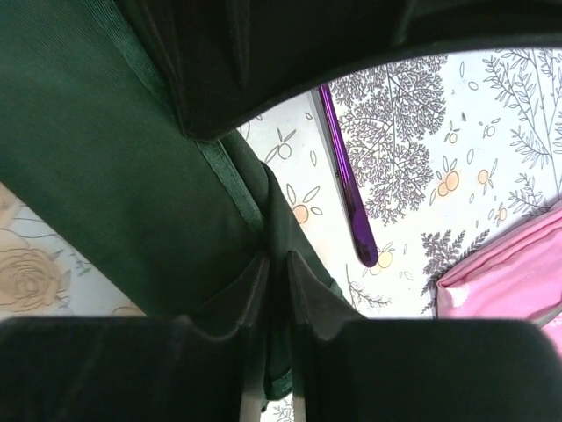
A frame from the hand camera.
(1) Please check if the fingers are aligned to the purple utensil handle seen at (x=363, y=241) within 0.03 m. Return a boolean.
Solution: false
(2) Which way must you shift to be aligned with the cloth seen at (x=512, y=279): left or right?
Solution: right
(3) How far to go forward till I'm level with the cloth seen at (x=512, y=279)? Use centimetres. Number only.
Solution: 2.8
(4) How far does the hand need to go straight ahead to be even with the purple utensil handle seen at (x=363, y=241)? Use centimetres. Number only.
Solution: 2.6
